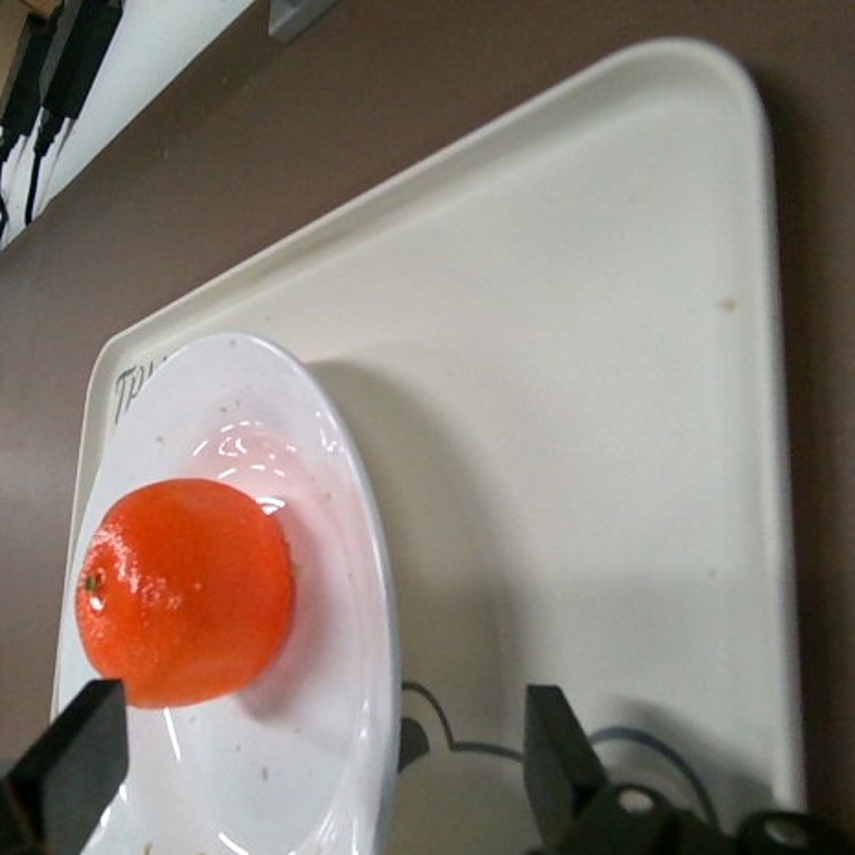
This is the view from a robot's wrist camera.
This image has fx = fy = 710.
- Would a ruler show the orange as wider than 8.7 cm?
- No.
